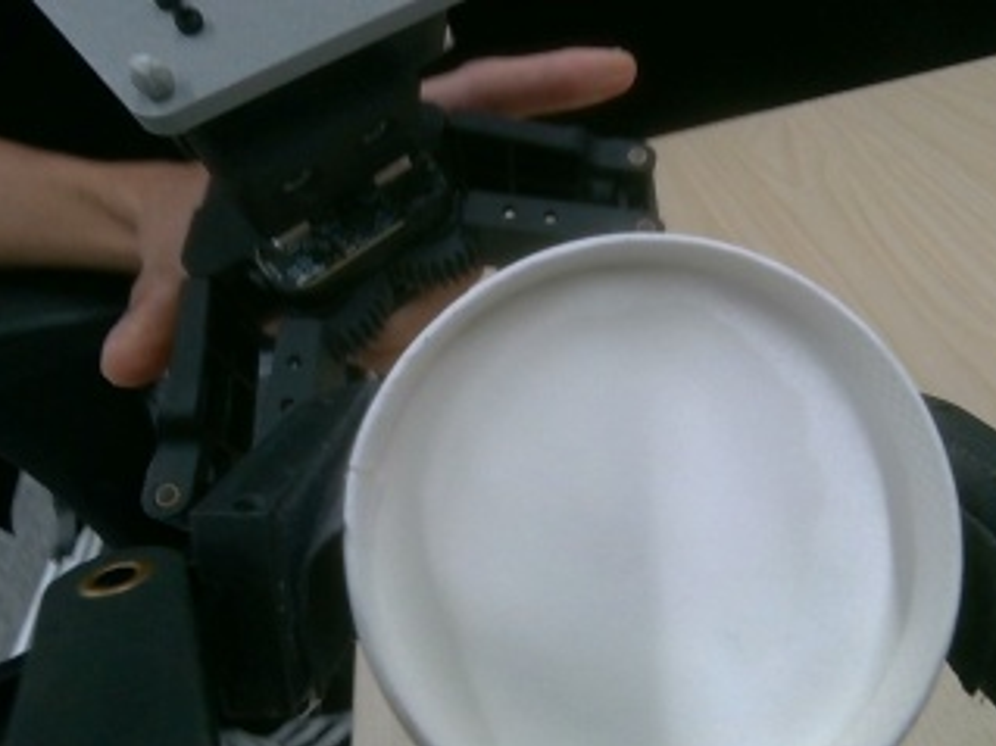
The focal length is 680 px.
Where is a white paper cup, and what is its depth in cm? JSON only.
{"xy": [654, 538], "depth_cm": 7.6}
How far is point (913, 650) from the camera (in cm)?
7.0
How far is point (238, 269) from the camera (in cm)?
15.2
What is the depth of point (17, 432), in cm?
32.8
